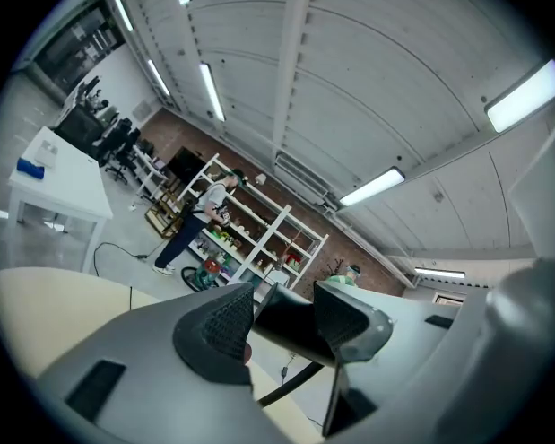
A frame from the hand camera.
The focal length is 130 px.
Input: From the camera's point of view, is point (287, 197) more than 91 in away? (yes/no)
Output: yes
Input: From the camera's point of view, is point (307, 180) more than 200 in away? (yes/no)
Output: no
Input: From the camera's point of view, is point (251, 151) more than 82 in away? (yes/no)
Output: yes
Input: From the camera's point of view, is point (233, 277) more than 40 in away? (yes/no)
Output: yes
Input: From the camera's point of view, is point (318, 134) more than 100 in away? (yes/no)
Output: no
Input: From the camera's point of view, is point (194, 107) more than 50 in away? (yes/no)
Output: yes
